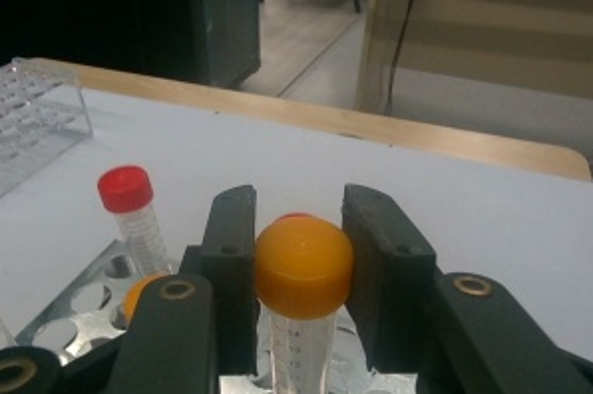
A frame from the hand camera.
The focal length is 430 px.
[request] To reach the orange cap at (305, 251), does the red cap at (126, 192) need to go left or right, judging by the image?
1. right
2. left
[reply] 1
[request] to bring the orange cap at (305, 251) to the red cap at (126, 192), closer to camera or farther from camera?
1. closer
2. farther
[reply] 2
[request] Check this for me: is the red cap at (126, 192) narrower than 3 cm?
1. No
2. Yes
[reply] 2
